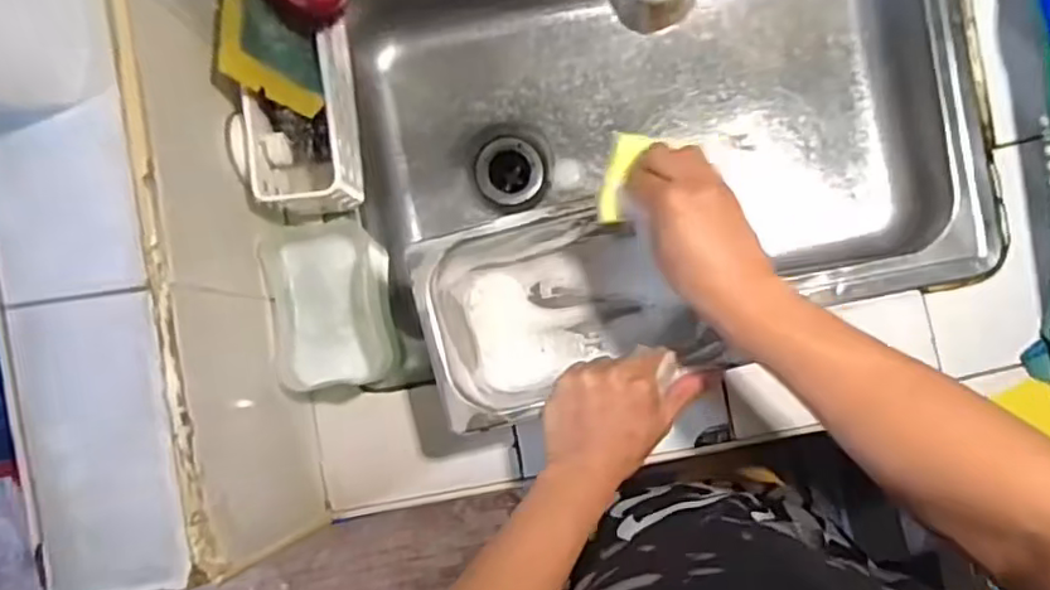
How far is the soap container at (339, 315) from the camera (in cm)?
64.0
